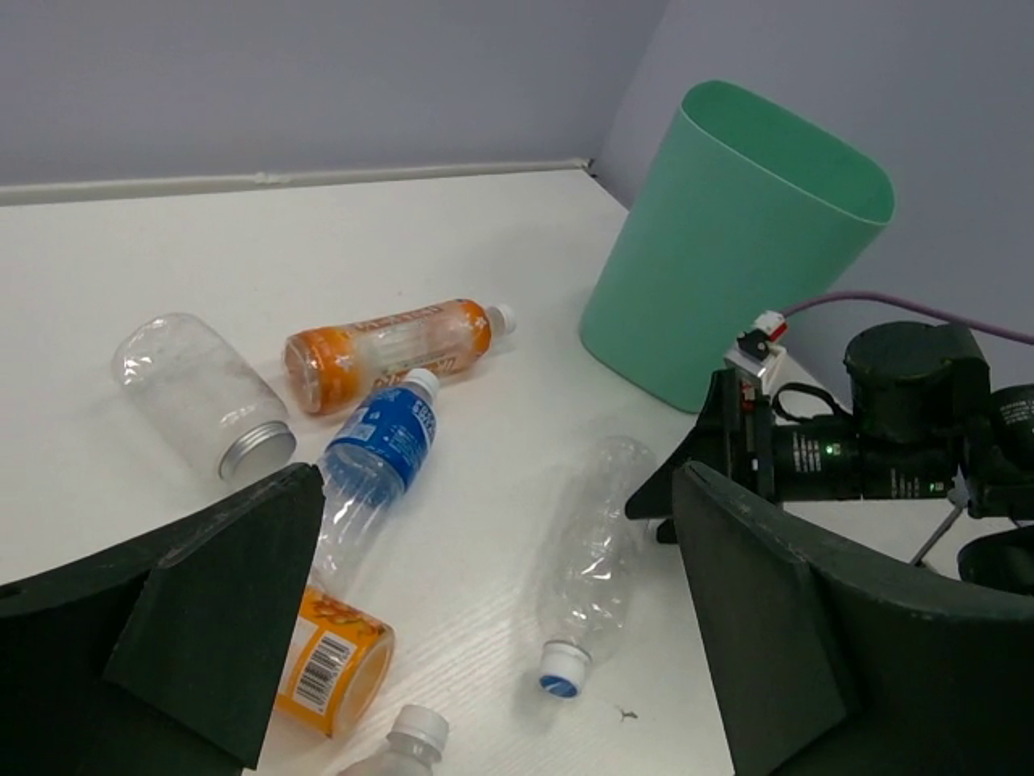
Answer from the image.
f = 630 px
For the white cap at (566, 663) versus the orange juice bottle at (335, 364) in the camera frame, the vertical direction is down.
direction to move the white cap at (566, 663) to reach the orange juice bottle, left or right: left
